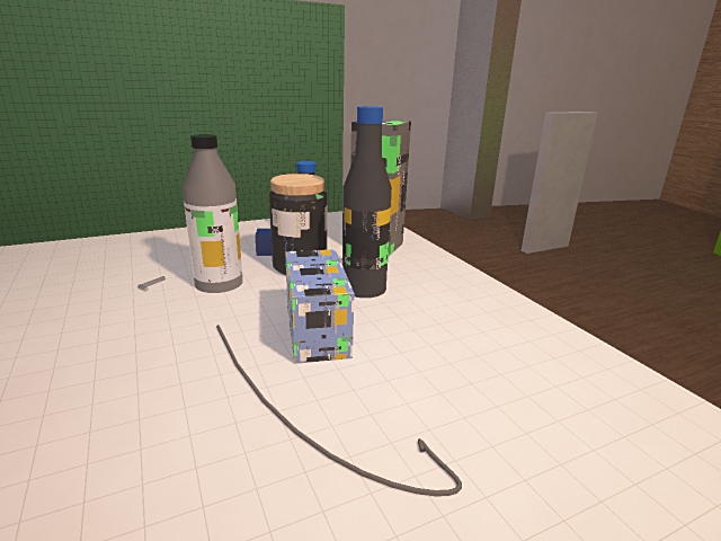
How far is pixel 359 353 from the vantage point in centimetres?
47.7

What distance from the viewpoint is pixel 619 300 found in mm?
2016

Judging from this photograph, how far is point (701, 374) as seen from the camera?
4.990ft

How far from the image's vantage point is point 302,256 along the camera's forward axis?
20.46 inches

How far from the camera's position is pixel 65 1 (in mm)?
788

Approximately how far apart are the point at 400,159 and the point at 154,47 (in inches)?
21.40

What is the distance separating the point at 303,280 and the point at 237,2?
71.3 centimetres

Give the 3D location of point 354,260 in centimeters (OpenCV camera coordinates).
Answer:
(-0.8, -1.2, 57.6)

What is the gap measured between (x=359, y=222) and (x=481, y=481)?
0.32 metres

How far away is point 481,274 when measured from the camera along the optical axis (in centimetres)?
67.5

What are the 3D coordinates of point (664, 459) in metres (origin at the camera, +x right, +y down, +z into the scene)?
(0.235, 0.146, 0.355)

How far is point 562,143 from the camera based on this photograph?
232.1 centimetres

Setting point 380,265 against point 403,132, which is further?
point 403,132

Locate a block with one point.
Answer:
[263, 241]

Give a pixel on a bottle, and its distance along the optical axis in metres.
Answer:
(366, 210), 0.547 metres

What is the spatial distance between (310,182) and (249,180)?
46.9cm

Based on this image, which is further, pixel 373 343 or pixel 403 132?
pixel 403 132

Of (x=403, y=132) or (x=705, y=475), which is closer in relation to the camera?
(x=705, y=475)

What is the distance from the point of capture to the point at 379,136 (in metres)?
0.53
